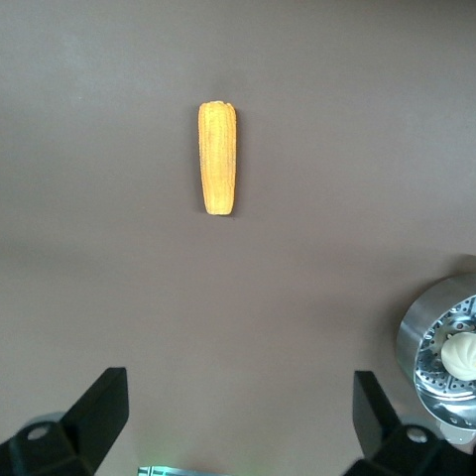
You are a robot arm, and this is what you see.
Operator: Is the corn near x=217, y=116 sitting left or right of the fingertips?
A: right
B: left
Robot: B
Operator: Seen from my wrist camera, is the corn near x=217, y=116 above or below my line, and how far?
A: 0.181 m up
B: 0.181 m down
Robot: A
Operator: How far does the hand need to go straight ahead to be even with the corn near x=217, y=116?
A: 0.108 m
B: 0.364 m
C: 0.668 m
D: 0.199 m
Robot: B
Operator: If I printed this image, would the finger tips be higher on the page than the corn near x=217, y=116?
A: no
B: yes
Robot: A
